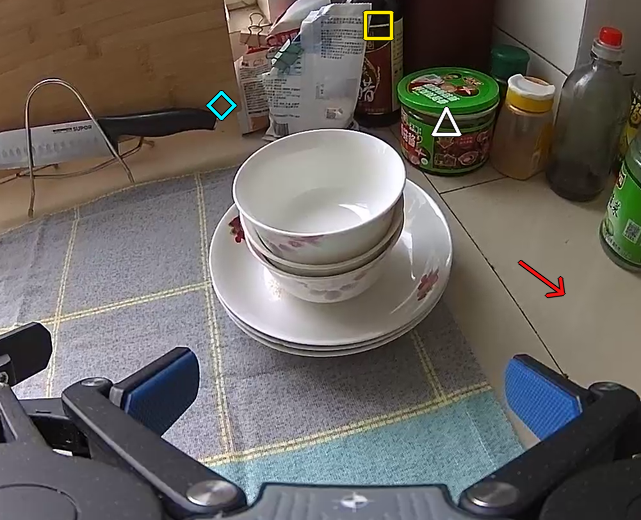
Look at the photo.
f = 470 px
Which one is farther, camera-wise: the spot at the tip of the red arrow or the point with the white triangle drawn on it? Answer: The point with the white triangle drawn on it is deeper.
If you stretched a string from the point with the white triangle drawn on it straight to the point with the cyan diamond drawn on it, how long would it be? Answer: Approximately 23.7 centimetres.
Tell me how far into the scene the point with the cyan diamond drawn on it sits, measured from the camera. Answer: Maybe 48.8 centimetres.
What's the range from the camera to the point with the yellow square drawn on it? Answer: I'd estimate 44.4 centimetres.
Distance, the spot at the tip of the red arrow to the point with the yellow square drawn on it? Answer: ~31.5 centimetres
